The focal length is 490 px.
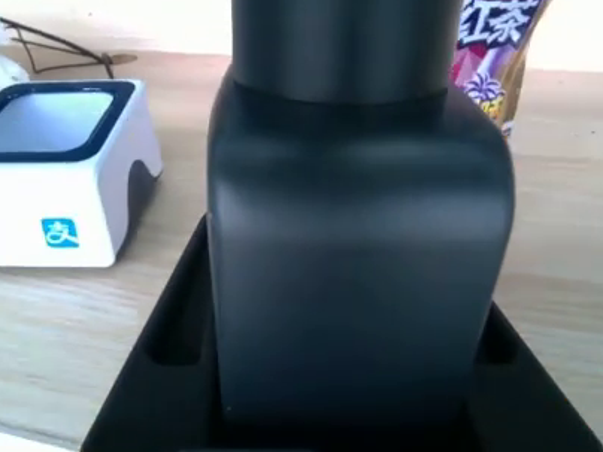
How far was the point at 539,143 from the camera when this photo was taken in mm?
371

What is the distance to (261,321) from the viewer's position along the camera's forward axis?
0.064 metres

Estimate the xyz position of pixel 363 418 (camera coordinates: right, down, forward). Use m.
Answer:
(0.009, 0.029, 0.072)

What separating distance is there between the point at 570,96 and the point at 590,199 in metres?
0.181

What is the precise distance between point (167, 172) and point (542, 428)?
1.018 ft

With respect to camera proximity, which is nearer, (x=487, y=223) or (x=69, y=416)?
(x=487, y=223)

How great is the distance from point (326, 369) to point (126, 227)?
0.215m

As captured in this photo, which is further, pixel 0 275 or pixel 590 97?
pixel 590 97

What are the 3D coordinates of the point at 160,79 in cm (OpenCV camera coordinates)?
(-15.4, -15.9, 52.1)

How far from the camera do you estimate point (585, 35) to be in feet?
1.578

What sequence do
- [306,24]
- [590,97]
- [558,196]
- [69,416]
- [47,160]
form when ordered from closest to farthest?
1. [306,24]
2. [69,416]
3. [47,160]
4. [558,196]
5. [590,97]

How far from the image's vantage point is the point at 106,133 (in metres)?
0.251

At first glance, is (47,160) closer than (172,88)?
Yes

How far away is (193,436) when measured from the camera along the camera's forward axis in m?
0.065

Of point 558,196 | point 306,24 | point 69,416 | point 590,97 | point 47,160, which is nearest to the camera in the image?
point 306,24

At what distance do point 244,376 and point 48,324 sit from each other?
195 mm

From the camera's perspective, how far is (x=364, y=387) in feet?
0.228

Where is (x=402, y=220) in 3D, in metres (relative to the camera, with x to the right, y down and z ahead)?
(0.012, -0.001, 0.057)

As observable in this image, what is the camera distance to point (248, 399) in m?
0.070

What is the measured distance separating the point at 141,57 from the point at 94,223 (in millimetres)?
426

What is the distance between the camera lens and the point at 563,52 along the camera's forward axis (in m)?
0.494

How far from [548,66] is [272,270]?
21.10 inches

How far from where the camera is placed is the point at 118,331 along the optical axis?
0.221 m
